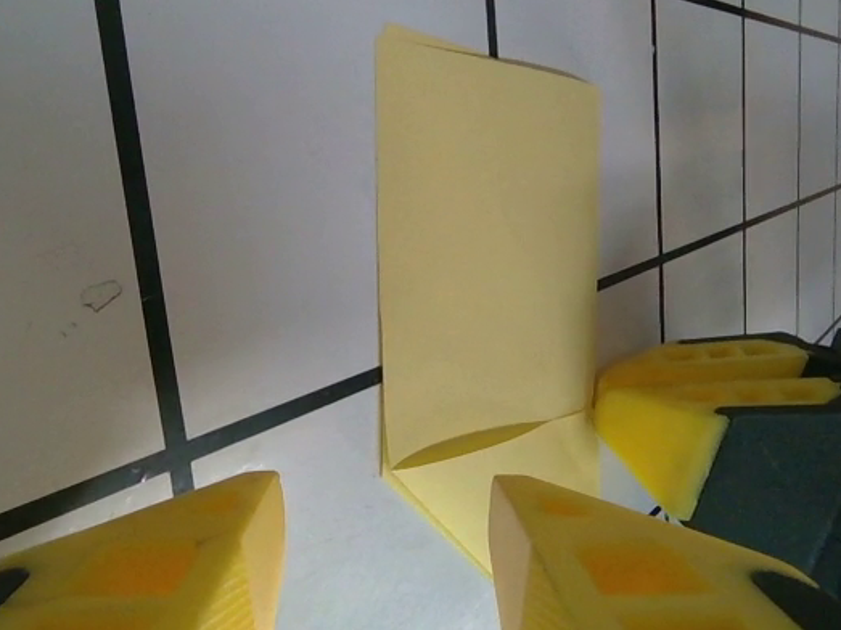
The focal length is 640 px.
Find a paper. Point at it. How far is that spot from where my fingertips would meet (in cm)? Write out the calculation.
Where the fingertips would meet: pixel (384, 505), depth ~ 9.4 cm
Paper: pixel (486, 140), depth ~ 16.4 cm
Ahead = object depth - fingertip depth = 16.4 - 9.4 = 7.0 cm
Right of the fingertips ~ 2.7 cm
Down from the fingertips ~ -6.9 cm
Total distance = sqrt(ahead**2 + right**2 + down**2) = sqrt(7.0**2 + 2.7**2 + (-6.9)**2) = 10.2 cm
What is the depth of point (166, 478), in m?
0.108
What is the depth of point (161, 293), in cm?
10.5
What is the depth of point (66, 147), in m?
0.094
